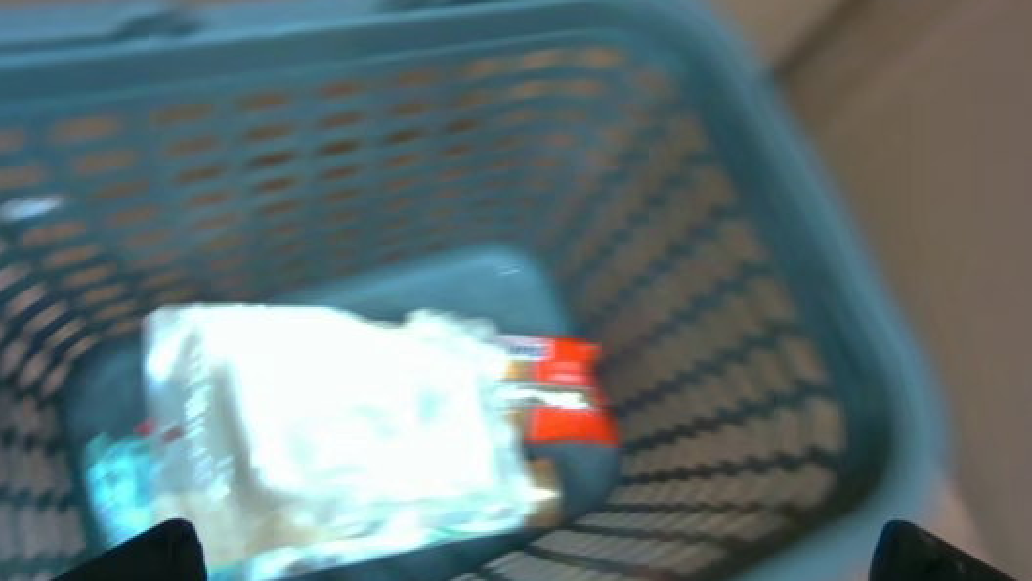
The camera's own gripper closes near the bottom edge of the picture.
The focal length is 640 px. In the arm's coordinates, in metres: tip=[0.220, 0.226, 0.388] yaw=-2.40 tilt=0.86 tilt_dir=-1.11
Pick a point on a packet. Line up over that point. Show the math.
Packet: pixel (329, 439)
Spot straight below the gripper: (351, 567)
Gap right in the picture ≈ -0.024 m
Gap up in the picture ≈ 0.078 m
Picture right, in the arm's axes = (cos(yaw), sin(yaw)) = (cos(-2.40), sin(-2.40)) = (-0.737, -0.675)
Picture up, in the arm's axes = (-sin(yaw), cos(yaw)) = (0.675, -0.737)
Move = gap right · picture right + gap up · picture up = -0.024 · (-0.737, -0.675) + 0.078 · (0.675, -0.737) = (0.070, -0.041) m
New position = tip + move = (0.220, 0.226) + (0.070, -0.041) = (0.290, 0.185) m
Distance to move = √(0.070² + (-0.041)²) = 0.081 m
Lined up before the move (within 0.02 m)? 0.081 ≥ 0.02, so no
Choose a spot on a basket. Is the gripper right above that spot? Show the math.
Basket: pixel (817, 370)
Spot straight below the gripper: (351, 567)
Gap right in the picture ≈ 0.205 m
Gap up in the picture ≈ 0.094 m
Picture right, in the arm's axes = (cos(yaw), sin(yaw)) = (cos(-2.40), sin(-2.40)) = (-0.737, -0.675)
Picture up, in the arm's axes = (-sin(yaw), cos(yaw)) = (0.675, -0.737)
Move = gap right · picture right + gap up · picture up = 0.205 · (-0.737, -0.675) + 0.094 · (0.675, -0.737) = (-0.088, -0.208) m
New position = tip + move = (0.220, 0.226) + (-0.088, -0.208) = (0.132, 0.018) m
Distance to move = √((-0.088)² + (-0.208)²) = 0.226 m
Lined up (within 0.02 m)? 0.226 ≥ 0.02, so no
